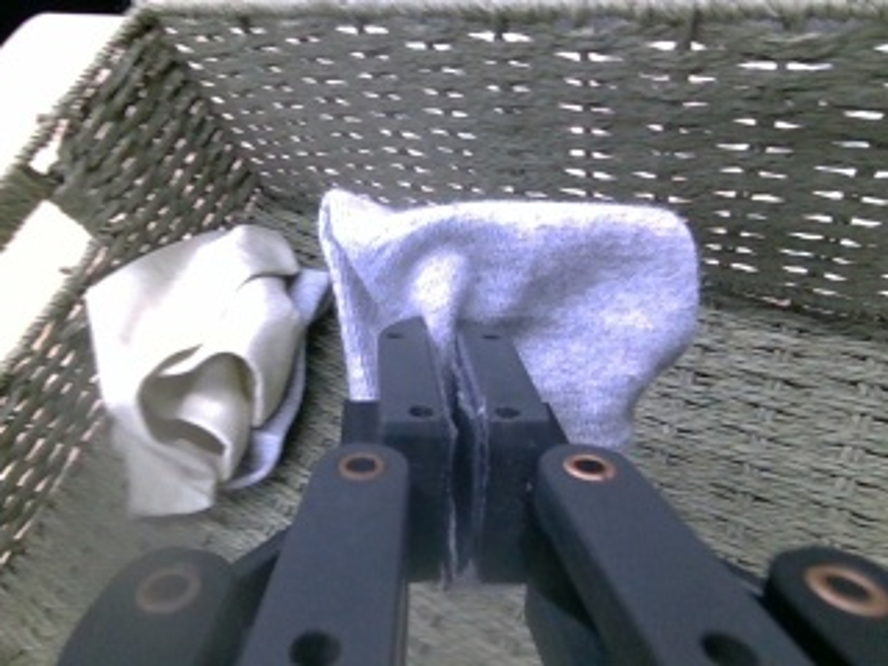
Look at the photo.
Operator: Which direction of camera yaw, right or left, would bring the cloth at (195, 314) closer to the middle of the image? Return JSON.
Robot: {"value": "left"}
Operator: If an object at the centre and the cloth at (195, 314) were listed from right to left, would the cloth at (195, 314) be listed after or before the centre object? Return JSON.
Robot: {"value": "after"}
